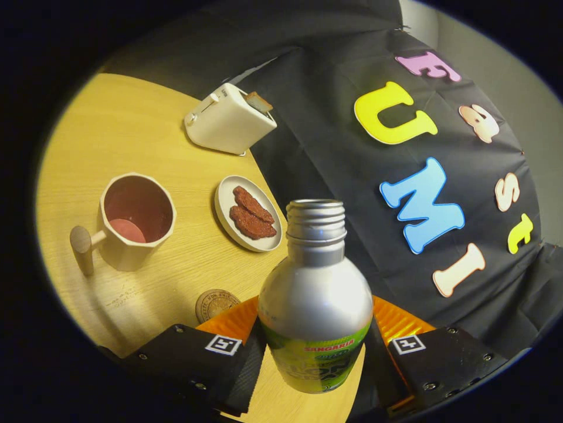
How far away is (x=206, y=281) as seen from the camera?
0.802 ft

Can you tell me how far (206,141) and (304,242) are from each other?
451mm

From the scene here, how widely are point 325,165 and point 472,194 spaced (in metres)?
0.637

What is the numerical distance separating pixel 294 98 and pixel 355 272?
832 millimetres

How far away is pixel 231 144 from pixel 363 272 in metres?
0.670

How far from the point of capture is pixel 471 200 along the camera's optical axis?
484 millimetres

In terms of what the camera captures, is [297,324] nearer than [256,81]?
Yes

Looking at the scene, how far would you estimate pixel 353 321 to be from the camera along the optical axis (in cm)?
7.5

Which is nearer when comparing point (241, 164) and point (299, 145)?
point (241, 164)

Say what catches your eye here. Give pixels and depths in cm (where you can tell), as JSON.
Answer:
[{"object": "bottle", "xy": [315, 305], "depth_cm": 7.6}, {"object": "worktop", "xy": [132, 129]}]

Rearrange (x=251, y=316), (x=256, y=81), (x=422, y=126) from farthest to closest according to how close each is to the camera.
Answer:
1. (x=256, y=81)
2. (x=422, y=126)
3. (x=251, y=316)

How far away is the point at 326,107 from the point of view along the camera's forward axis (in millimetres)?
646

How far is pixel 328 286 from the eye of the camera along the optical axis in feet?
0.263

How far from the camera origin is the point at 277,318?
0.082 metres

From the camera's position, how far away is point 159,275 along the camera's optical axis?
0.635 ft

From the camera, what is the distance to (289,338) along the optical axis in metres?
0.078

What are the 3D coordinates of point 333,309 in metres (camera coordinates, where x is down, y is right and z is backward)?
(0.051, 0.022, -0.075)

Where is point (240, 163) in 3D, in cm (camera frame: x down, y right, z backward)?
(-16.9, -13.1, -57.6)
